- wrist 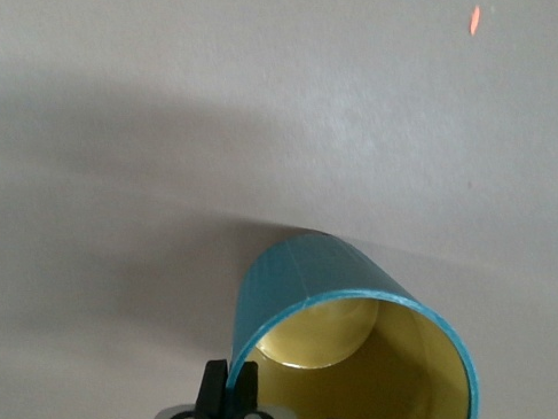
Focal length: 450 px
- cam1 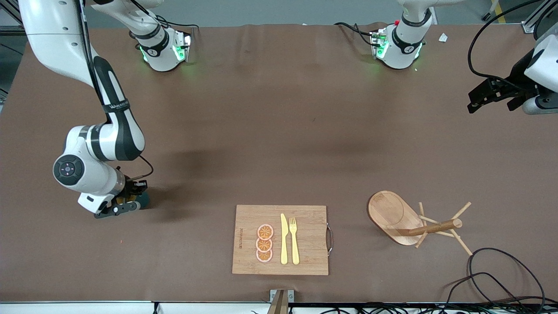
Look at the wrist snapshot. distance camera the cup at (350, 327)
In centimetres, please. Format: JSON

{"estimate_cm": 22.7}

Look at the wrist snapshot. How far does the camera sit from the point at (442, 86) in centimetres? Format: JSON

{"estimate_cm": 21.8}

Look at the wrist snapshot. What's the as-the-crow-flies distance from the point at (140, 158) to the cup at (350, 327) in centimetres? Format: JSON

{"estimate_cm": 13.4}

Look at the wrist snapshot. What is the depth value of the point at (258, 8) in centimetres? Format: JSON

{"estimate_cm": 20.6}

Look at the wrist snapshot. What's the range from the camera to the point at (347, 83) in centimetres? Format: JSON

{"estimate_cm": 21.5}

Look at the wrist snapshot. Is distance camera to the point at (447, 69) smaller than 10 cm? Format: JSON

{"estimate": false}

